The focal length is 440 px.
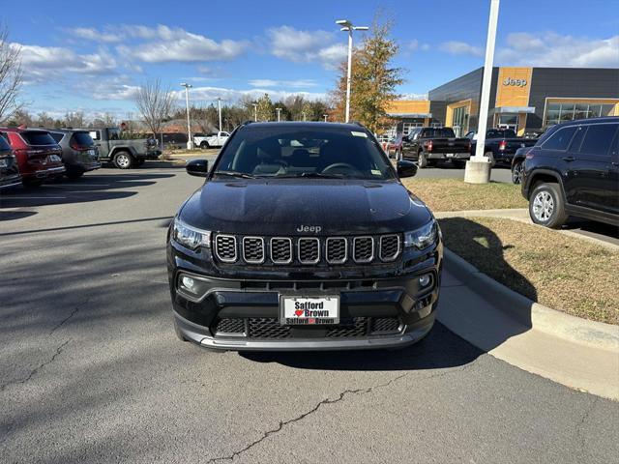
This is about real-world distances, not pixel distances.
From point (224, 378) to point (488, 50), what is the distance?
36.8ft

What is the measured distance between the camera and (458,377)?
314 centimetres

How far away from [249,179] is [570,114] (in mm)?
58029

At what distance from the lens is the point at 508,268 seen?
16.4 feet

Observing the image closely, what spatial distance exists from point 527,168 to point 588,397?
5.55 metres

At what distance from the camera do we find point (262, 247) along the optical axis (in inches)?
105

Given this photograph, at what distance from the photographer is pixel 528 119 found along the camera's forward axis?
169ft

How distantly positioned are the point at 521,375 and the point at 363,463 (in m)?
1.53

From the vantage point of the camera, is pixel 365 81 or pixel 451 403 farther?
pixel 365 81

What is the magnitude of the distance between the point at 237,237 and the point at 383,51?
76.4ft

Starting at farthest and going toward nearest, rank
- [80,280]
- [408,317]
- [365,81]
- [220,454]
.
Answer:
[365,81]
[80,280]
[408,317]
[220,454]

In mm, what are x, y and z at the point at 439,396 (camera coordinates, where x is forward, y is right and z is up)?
(2910, 857, -1087)

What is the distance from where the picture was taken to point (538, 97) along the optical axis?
51.4m

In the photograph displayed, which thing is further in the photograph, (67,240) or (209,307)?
(67,240)

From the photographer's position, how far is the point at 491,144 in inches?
803

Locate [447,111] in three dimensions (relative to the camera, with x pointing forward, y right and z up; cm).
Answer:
(6581, 2054, 1795)

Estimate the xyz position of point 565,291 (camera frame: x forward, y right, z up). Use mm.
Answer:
(4281, 2480, -577)

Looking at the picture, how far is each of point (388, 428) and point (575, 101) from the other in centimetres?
5943

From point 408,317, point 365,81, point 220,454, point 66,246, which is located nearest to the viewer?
point 220,454

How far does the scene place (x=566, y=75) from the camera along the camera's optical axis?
5103cm

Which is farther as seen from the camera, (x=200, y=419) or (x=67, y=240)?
(x=67, y=240)

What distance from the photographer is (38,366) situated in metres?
3.18

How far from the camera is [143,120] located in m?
39.6
